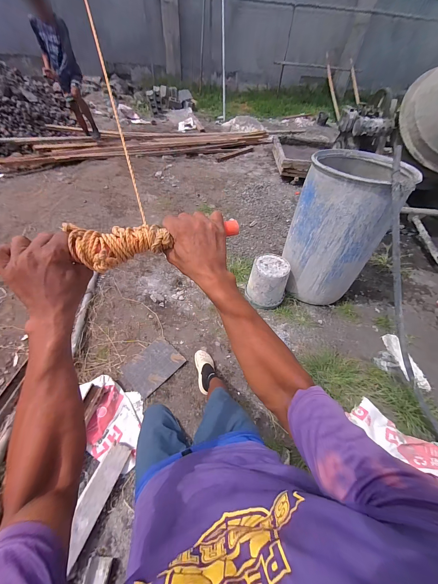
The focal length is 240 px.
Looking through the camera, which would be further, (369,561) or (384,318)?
(384,318)

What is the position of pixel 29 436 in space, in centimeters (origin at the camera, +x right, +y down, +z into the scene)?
(-23.6, 17.9, 29.4)

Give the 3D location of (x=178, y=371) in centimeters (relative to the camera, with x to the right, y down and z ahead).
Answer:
(-24.1, 47.5, 141.7)

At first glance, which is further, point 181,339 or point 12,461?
point 181,339

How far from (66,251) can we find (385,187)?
142.5 centimetres

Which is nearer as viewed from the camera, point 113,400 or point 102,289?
point 113,400

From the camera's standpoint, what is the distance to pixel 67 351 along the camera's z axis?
0.34 m

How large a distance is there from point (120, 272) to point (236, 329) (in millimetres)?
1709

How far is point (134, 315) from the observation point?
1642 mm

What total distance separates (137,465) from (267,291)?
1253mm

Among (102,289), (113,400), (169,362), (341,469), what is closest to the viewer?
(341,469)

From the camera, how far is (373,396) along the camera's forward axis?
135.5 centimetres

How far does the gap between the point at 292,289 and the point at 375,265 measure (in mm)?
1005

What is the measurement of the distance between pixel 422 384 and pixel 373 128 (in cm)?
185.0

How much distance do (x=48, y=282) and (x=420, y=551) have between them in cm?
43.1

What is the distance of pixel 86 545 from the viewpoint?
3.055 ft

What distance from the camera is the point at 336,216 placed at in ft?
4.38

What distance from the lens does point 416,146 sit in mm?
2071

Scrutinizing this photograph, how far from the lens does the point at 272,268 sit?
5.310 ft

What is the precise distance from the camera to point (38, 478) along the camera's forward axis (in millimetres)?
287

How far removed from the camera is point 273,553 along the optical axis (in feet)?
0.64

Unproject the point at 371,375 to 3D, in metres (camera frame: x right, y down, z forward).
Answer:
(0.907, 0.496, 1.410)

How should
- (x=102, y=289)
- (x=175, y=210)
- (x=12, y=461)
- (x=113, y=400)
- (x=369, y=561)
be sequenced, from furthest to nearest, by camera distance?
1. (x=175, y=210)
2. (x=102, y=289)
3. (x=113, y=400)
4. (x=12, y=461)
5. (x=369, y=561)
